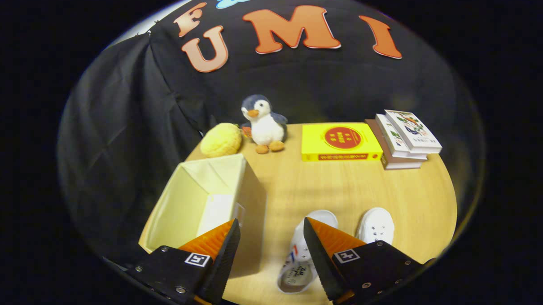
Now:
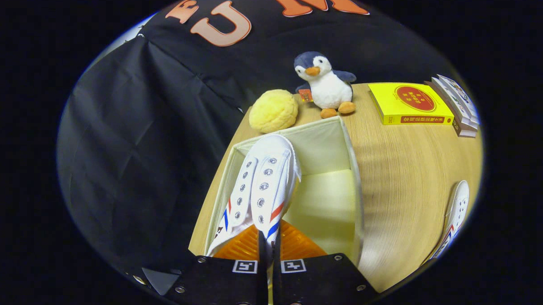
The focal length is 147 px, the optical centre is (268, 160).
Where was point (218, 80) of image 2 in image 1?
[189, 101]
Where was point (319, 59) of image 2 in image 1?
[261, 103]
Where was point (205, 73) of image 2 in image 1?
[179, 93]
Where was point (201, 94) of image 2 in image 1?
[171, 111]
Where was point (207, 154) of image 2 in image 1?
[164, 166]
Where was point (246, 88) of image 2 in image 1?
[210, 114]
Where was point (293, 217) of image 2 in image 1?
hidden
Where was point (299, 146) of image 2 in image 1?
[218, 173]
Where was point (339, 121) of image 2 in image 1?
[242, 159]
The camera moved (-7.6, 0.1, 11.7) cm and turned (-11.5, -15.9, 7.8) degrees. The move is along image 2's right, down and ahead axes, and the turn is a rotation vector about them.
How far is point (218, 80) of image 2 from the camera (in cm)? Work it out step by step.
Match in image 1: (189, 101)
Lens distortion: too large to triangulate
Depth by eye ≈ 83.7 cm
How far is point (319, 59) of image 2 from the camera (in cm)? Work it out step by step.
Match in image 1: (261, 103)
Lens distortion: too large to triangulate
Depth by eye ≈ 29.2 cm
